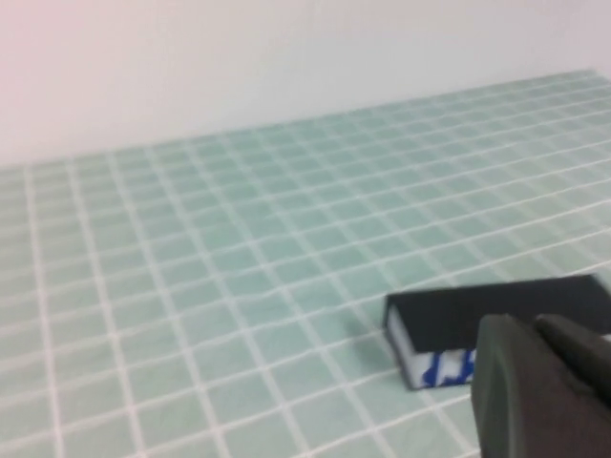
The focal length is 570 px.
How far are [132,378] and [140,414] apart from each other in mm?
36

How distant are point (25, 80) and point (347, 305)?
0.459m

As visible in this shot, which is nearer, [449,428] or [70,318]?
[449,428]

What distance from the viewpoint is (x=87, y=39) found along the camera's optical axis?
66.4cm

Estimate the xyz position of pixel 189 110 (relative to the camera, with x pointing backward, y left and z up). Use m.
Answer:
(-0.756, 0.147, 0.166)

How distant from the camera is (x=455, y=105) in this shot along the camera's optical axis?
0.844m

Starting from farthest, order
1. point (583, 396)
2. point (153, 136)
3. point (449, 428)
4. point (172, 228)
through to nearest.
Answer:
point (153, 136) > point (172, 228) > point (449, 428) > point (583, 396)

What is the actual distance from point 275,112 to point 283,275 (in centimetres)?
34.1

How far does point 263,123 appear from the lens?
0.803m

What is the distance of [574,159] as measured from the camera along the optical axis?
69.3cm

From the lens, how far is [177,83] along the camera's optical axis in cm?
73.1

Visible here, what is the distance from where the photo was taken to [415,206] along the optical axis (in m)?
0.613

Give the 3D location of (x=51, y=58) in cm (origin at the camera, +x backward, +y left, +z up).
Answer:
(-66.1, 28.5, 20.3)

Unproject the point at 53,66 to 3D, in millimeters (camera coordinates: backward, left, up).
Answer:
(-666, 284, 196)

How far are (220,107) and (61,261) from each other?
0.313 m

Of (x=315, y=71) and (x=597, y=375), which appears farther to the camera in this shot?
(x=315, y=71)

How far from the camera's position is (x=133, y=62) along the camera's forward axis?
69.6 centimetres

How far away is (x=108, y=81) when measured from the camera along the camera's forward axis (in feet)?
2.290

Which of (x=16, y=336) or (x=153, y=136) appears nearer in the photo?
(x=16, y=336)

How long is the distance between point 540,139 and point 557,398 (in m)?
0.730

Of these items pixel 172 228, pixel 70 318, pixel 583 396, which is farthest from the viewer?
pixel 172 228

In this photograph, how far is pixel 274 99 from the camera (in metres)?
0.791

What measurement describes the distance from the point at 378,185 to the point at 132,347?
33.4cm
